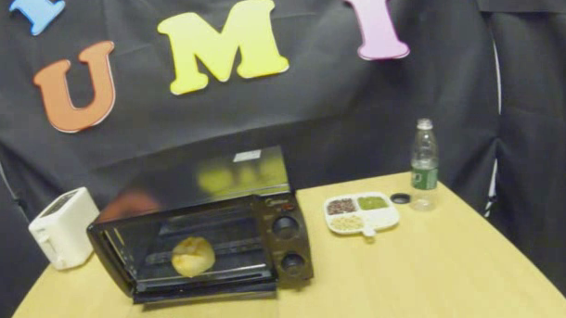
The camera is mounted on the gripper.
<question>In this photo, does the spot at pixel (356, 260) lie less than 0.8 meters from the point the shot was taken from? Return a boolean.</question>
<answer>true</answer>
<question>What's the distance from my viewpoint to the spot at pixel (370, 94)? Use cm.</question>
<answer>89.0 centimeters</answer>
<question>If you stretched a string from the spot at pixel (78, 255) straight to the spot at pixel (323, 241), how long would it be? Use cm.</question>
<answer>61.9 centimeters</answer>
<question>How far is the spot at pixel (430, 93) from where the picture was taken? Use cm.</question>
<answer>89.5 centimeters</answer>
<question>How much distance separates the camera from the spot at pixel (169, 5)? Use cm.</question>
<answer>79.4 centimeters</answer>
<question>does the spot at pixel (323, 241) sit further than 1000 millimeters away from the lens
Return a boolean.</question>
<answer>false</answer>
